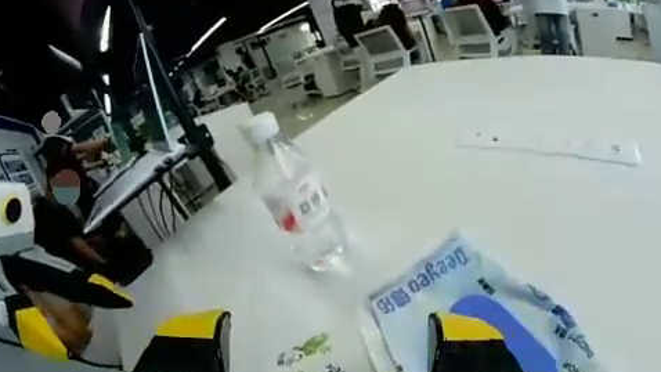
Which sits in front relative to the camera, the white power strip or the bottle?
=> That would be the bottle.
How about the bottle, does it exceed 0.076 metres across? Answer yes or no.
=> No
